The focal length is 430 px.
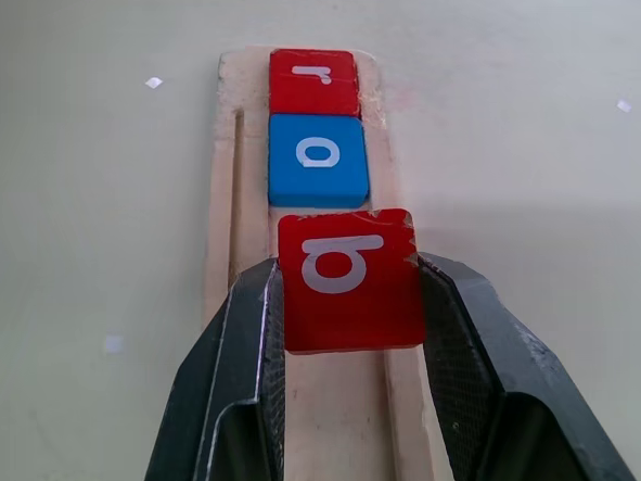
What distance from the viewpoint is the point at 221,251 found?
12.9cm

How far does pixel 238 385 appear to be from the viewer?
0.197 feet

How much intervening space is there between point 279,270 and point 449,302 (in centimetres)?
3.9

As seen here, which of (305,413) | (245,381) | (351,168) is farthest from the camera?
(351,168)

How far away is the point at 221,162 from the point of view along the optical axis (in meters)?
0.143

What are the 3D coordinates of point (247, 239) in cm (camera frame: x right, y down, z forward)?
(-2.2, 0.0, 13.1)

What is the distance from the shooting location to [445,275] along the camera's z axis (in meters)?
0.083

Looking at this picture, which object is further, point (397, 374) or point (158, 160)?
point (158, 160)

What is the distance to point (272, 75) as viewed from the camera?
156 mm

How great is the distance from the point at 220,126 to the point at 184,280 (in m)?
0.057

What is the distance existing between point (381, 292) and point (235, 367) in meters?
0.041

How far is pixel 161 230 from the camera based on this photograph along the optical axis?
5.31 inches

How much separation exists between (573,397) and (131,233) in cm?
12.3

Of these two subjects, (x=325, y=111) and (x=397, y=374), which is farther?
(x=325, y=111)

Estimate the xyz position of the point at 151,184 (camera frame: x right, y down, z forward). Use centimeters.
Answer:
(-5.7, -1.9, 14.2)

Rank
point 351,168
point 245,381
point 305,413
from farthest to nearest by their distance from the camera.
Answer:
point 351,168 > point 305,413 > point 245,381

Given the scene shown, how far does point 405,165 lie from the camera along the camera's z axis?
15.1 centimetres

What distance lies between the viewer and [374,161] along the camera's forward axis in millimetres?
148

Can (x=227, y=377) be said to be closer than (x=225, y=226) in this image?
Yes

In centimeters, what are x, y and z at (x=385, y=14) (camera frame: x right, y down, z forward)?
(2.8, -9.8, 18.7)

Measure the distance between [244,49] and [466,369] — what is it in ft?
0.491

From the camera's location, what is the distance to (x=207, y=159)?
148 mm

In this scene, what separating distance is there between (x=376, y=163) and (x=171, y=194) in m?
0.070
